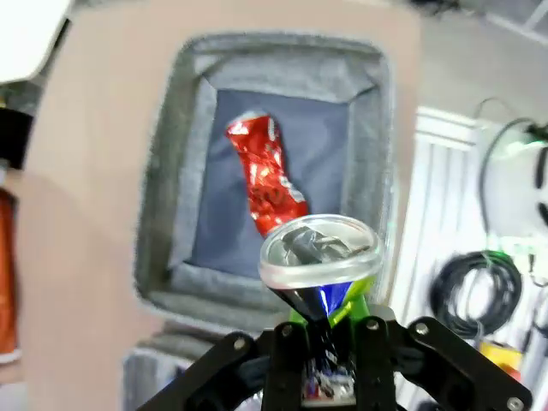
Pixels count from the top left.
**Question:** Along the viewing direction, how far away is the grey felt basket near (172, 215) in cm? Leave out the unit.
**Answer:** 33.6

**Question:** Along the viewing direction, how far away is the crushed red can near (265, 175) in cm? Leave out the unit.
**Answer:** 30.1

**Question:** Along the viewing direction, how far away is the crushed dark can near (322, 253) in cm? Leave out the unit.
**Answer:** 11.4

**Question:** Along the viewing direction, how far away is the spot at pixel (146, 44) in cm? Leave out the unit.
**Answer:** 38.3

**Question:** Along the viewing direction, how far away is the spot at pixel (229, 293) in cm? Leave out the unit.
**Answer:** 32.6

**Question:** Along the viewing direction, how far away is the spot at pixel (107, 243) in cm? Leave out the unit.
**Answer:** 37.1

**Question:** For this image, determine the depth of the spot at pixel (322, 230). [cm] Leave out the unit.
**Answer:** 12.1

